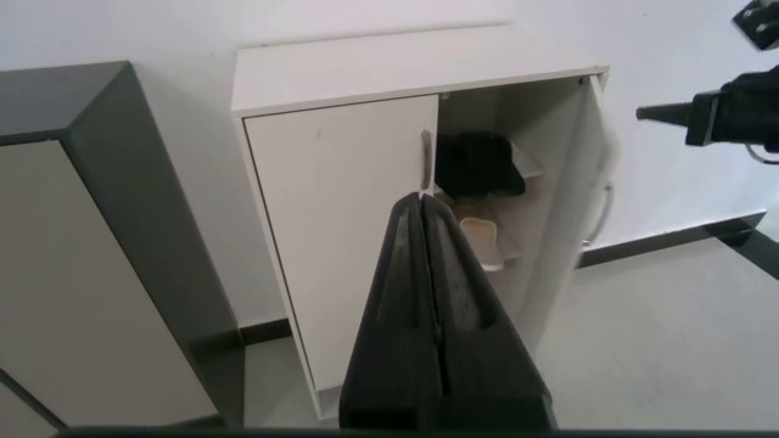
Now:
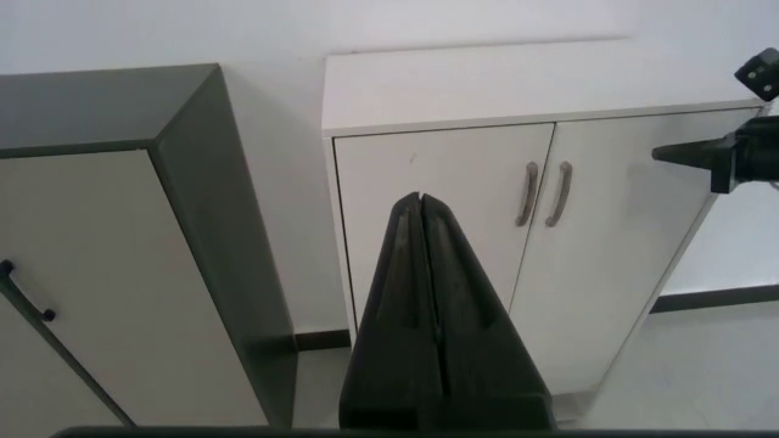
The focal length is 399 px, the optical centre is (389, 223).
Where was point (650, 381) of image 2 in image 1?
[568, 329]
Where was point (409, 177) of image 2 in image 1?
[319, 154]
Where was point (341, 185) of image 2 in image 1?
[256, 163]
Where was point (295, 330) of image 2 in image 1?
[239, 324]
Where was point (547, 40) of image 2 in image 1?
[439, 29]
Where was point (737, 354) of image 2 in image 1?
[636, 297]
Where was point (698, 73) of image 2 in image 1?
[558, 50]
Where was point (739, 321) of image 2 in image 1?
[637, 270]
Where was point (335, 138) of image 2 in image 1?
[245, 118]
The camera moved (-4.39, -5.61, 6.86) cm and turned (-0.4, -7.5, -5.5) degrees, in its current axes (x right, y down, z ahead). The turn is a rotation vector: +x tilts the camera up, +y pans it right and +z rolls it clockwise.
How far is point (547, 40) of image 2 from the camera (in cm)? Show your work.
Same point in image 1: (439, 29)
Lens distortion: small
With the camera's turn undone = (439, 29) rotated by (0.4, 7.5, 5.5) degrees = (513, 28)
Disparity in x = 513 - 547 = -34 px
Pixels from centre = 513 - 389 = 124 px
Depth = (focal length * move right - pixels from centre * move ahead) / disparity = (399 * (-4.39) - 124 * 6.86) / (-34) = (-1751.61 - 850.64) / (-34) = -2602.25 / (-34) = 76.5 cm
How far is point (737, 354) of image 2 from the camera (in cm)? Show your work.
Same point in image 1: (636, 297)
Lens distortion: small
With the camera's turn undone = (636, 297) rotated by (0.4, 7.5, 5.5) degrees = (705, 329)
Disparity in x = 705 - 737 = -32 px
Pixels from centre = 705 - 389 = 316 px
Depth = (focal length * move right - pixels from centre * move ahead) / disparity = (399 * (-4.39) - 316 * 6.86) / (-32) = (-1751.61 - 2167.76) / (-32) = -3919.37 / (-32) = 122.5 cm
